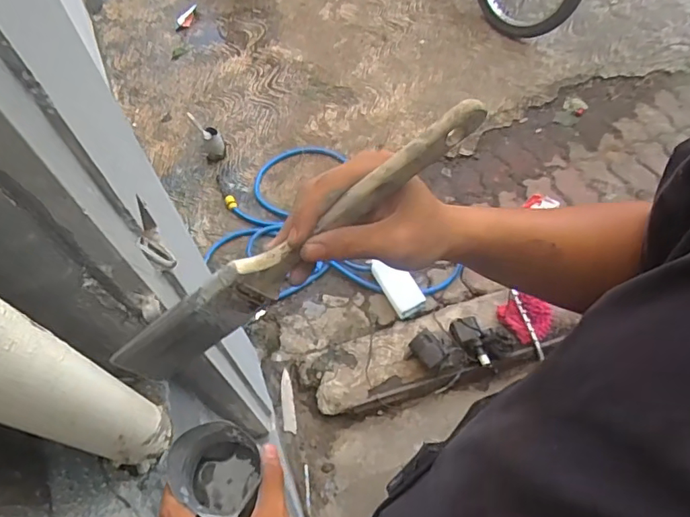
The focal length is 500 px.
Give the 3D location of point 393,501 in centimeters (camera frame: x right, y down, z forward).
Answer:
(5.3, 27.3, 58.2)

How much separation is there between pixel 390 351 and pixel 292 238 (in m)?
1.25

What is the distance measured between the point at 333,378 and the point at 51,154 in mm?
1229

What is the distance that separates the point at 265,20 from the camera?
2307mm

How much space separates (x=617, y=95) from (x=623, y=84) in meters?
0.07

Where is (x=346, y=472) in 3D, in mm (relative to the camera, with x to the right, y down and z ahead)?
(1, 583, 1402)

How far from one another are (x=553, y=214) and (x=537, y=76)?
1947 millimetres

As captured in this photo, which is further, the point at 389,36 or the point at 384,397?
the point at 389,36

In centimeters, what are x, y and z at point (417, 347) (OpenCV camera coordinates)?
(21.0, 25.9, 149.2)

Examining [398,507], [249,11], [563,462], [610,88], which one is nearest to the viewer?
[563,462]

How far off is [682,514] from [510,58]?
7.415 feet

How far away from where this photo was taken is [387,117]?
6.570ft

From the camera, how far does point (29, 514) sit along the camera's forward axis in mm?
531

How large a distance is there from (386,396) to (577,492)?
1.23 meters

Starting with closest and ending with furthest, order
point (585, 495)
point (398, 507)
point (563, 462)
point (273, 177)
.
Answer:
point (585, 495) → point (563, 462) → point (398, 507) → point (273, 177)

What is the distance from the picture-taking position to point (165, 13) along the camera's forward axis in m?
2.35

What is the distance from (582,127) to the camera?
6.548 ft

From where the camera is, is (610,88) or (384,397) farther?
(610,88)

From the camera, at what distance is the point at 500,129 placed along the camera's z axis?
197.3 centimetres

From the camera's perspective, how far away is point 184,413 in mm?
783

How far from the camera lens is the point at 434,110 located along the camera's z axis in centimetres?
204.9

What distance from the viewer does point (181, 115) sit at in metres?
2.02

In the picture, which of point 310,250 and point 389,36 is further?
point 389,36
